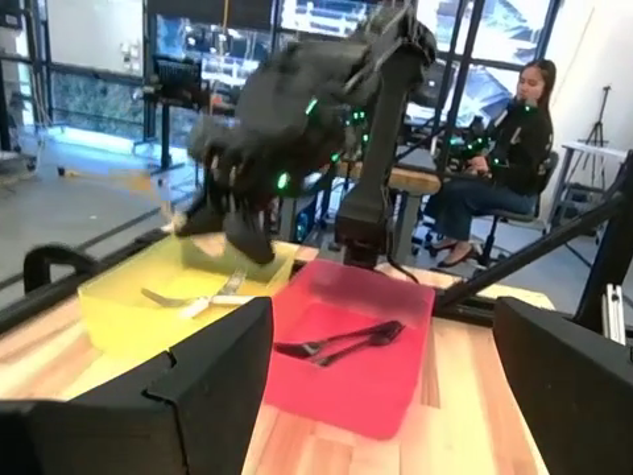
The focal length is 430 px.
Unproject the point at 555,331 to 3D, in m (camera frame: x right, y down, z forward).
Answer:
(0.046, 0.018, 0.079)

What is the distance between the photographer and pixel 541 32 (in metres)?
4.043

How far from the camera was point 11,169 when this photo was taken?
138.22 inches

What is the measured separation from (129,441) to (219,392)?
0.025 meters

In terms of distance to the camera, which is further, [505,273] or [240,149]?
[505,273]

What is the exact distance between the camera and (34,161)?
12.513 feet

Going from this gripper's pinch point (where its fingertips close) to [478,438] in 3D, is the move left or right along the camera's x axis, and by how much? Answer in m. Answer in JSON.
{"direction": "right", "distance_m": 0.147}

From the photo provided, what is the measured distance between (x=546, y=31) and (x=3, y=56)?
4.725 m

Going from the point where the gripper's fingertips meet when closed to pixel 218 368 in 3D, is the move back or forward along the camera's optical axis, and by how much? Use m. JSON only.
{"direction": "back", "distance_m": 0.036}

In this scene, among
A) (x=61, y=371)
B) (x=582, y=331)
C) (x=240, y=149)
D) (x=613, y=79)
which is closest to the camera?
(x=582, y=331)

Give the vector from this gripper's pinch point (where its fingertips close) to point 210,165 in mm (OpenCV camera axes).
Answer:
(-111, -84, 280)

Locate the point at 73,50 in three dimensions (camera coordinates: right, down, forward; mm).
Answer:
(-2478, -1908, 4513)

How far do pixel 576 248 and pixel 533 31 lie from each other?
218.4cm

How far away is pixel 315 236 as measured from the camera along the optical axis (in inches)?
120.19

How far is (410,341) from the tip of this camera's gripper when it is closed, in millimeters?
494

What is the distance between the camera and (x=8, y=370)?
0.437m

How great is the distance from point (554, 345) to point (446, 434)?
15.63 inches

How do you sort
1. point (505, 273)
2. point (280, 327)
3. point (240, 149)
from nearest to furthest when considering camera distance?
point (240, 149) → point (280, 327) → point (505, 273)

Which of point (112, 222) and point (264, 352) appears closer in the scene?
point (264, 352)

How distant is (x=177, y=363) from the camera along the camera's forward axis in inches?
2.80

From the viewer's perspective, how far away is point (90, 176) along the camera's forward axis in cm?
390.7

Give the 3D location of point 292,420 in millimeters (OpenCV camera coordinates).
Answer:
(-23, 178, 415)

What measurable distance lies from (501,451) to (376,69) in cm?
39.5

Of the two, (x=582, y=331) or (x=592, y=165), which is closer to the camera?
(x=582, y=331)

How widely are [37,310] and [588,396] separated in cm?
60.3

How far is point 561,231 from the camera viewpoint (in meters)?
0.588

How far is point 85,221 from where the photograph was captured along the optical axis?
2.964 m
